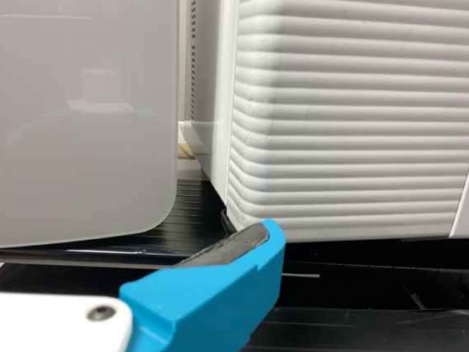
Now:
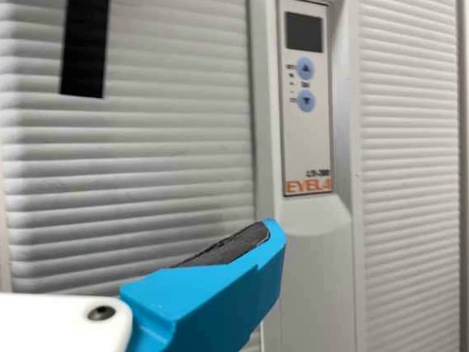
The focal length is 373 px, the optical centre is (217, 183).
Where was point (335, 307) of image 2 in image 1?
out of view
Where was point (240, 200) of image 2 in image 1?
out of view
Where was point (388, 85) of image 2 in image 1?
out of view
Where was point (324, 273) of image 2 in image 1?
out of view
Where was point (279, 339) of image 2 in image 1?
out of view
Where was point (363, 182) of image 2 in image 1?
out of view
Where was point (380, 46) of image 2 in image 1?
out of view
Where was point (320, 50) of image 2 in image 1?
out of view
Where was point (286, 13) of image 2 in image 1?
out of view
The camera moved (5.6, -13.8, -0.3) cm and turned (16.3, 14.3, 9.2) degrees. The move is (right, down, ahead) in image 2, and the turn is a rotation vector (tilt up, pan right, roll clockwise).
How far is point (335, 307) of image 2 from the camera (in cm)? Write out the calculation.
Match in image 1: out of view, so can't triangulate
Estimated depth: about 20.0 cm
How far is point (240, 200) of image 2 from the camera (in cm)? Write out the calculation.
Match in image 1: out of view, so can't triangulate
Estimated depth: about 18.0 cm
